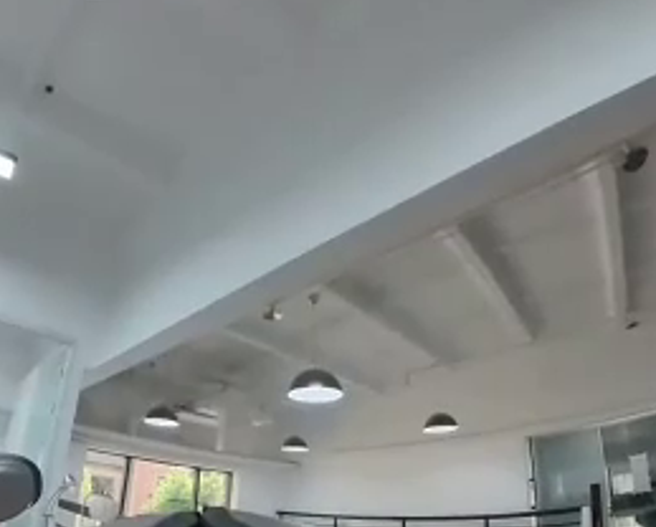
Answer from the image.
The point at 284,434 is how far from the camera? No need to be exact. Tell me briefly.
Close to 18 feet.
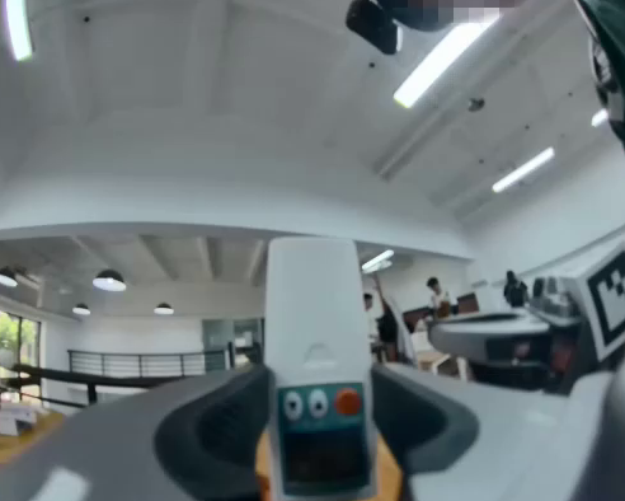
The point at 178,240 is how far from the camera? No need to be exact. Tell me briefly.
Close to 11 feet.
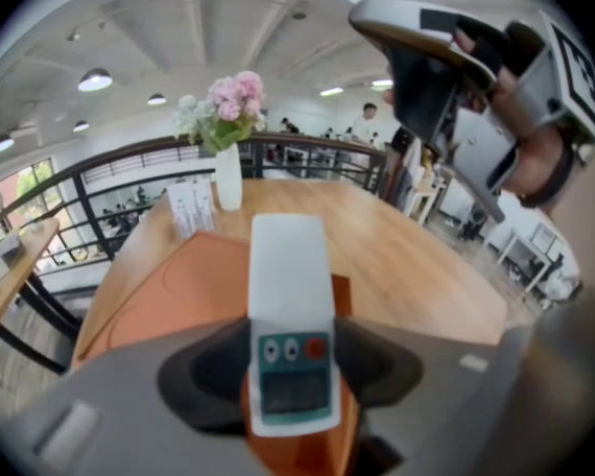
The point at 329,256 is how far from the camera? No need to be exact. Tell me briefly.
Close to 1 foot.
